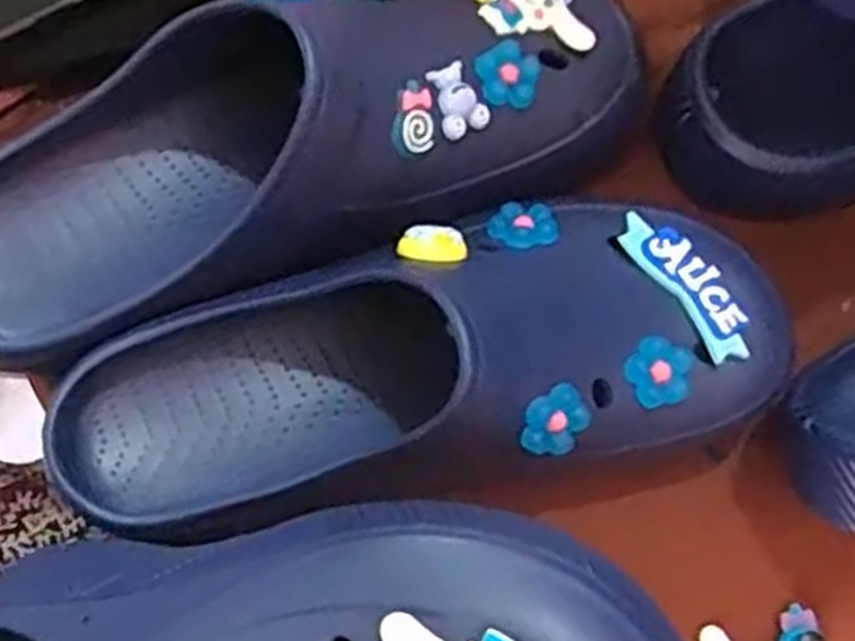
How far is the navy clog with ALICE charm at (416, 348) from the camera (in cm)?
36.4
